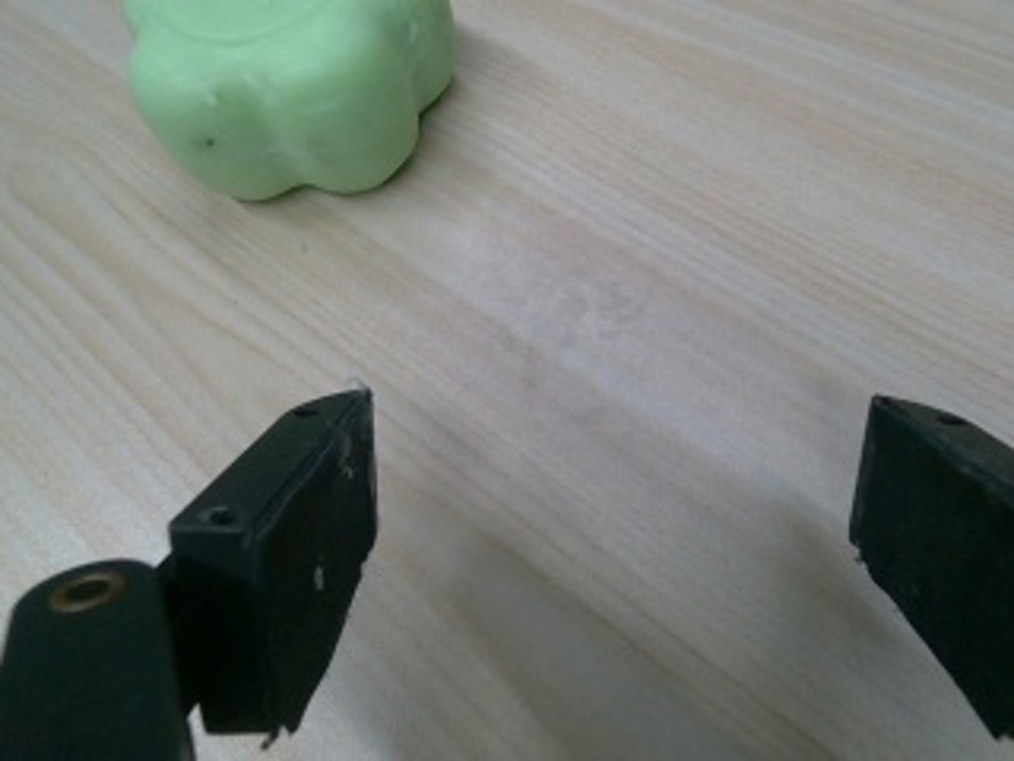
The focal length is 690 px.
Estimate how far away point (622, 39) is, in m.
0.160
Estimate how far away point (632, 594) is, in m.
0.113
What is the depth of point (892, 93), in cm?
14.5
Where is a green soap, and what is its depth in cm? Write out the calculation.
Pixel: (283, 87)
Endpoints: (137, 99), (432, 99)
Apparent span = 432 - 137 = 295 px
True span ~ 5.6 cm
Depth = focal length * true span / apparent span = 690 * 5.6 / 295 = 13.1 cm
